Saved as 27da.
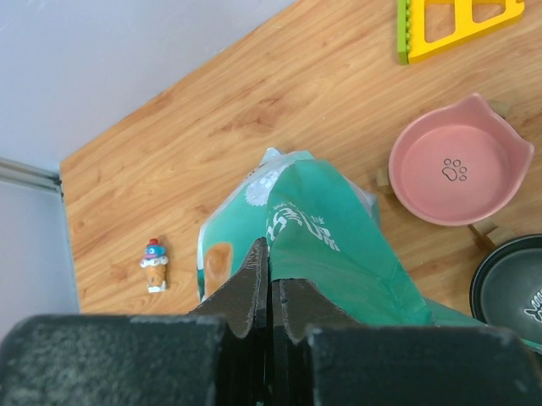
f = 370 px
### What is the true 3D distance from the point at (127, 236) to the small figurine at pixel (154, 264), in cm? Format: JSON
{"answer_cm": 10.7}

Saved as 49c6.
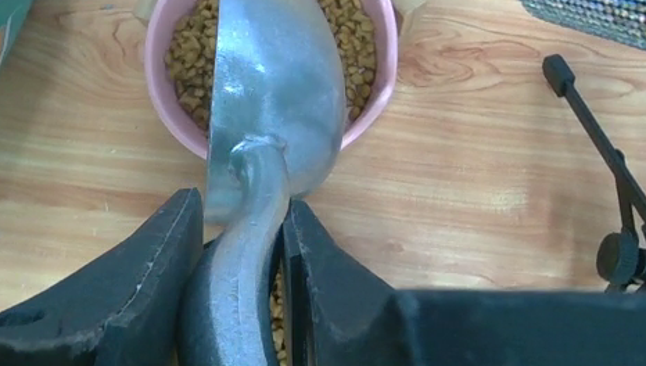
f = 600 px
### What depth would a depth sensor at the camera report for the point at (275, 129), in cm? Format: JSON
{"answer_cm": 16.0}

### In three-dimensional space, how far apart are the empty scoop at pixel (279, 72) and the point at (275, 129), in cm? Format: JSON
{"answer_cm": 1.6}

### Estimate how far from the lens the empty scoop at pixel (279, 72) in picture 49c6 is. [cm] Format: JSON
{"answer_cm": 16.1}

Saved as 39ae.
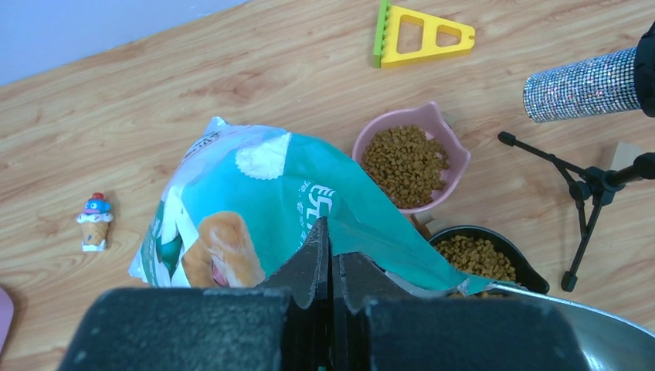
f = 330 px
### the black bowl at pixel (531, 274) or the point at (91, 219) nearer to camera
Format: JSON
{"answer": "black bowl at pixel (531, 274)"}

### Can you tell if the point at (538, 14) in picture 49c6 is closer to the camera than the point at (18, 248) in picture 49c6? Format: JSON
{"answer": true}

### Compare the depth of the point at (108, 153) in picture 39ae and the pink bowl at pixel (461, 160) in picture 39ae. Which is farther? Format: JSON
{"answer": "point at (108, 153) in picture 39ae"}

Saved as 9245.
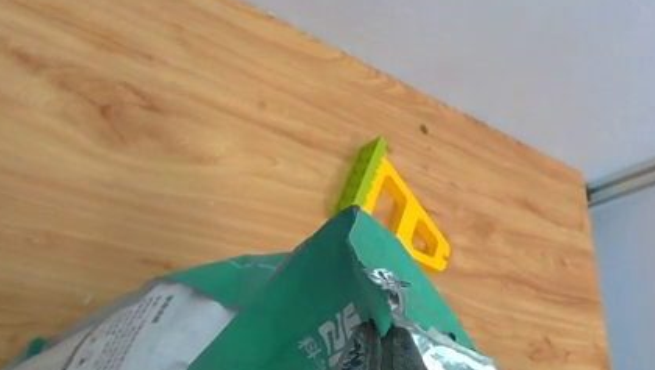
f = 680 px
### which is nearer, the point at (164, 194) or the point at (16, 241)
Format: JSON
{"answer": "point at (16, 241)"}

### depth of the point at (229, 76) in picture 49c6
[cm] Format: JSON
{"answer_cm": 15.4}

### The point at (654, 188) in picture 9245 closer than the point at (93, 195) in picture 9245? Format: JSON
{"answer": false}

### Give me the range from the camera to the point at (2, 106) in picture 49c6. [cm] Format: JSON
{"answer_cm": 34.9}

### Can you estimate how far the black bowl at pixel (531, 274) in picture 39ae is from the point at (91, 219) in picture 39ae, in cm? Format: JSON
{"answer_cm": 53.8}

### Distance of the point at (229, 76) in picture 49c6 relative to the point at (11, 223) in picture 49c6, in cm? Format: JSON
{"answer_cm": 25.5}

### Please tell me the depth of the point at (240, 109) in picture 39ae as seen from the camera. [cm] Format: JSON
{"answer_cm": 49.1}

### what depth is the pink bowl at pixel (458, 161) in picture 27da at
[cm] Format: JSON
{"answer_cm": 39.5}

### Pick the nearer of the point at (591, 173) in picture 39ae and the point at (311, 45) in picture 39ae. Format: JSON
{"answer": "point at (591, 173) in picture 39ae"}

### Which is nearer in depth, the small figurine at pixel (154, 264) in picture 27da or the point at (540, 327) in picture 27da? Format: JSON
{"answer": "point at (540, 327) in picture 27da"}

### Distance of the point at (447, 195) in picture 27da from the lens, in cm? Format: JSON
{"answer_cm": 39.2}

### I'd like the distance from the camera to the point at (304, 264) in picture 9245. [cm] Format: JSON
{"answer_cm": 16.6}

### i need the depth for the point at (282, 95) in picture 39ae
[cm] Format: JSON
{"answer_cm": 48.7}

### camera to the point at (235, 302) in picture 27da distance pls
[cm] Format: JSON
{"answer_cm": 8.5}

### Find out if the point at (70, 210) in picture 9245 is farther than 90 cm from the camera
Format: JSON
{"answer": false}

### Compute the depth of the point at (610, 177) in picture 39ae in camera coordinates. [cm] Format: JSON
{"answer_cm": 33.3}

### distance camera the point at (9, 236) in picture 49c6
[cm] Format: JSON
{"answer_cm": 34.3}

